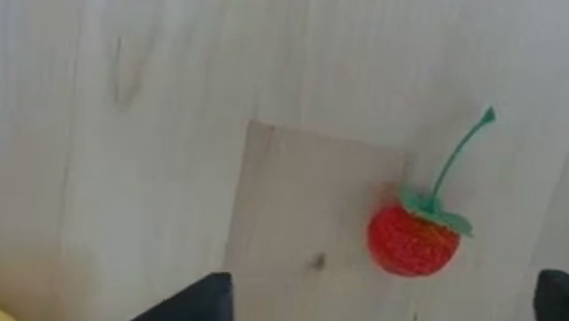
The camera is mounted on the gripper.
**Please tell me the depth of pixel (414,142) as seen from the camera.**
Looks like 16.4 cm.

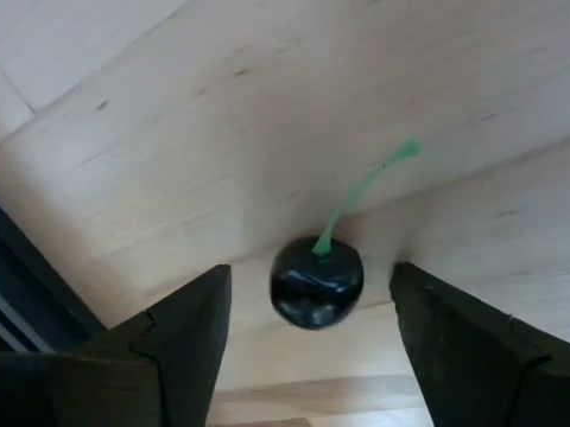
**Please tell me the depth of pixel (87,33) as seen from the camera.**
Looks like 8.2 cm.

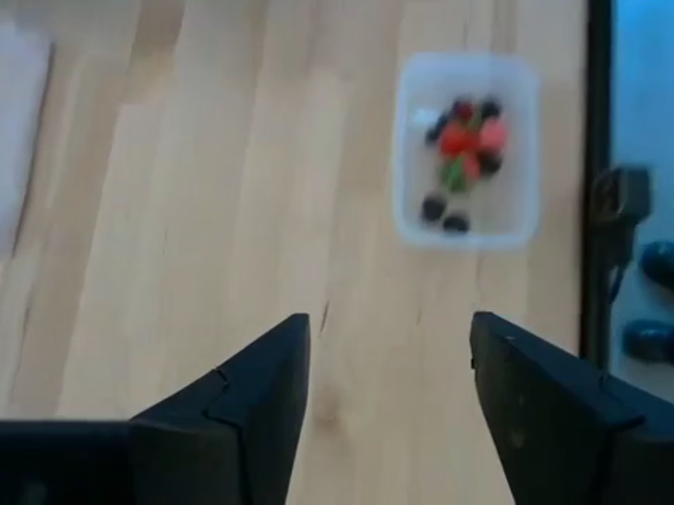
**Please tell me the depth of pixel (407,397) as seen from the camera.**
Looks like 40.5 cm.

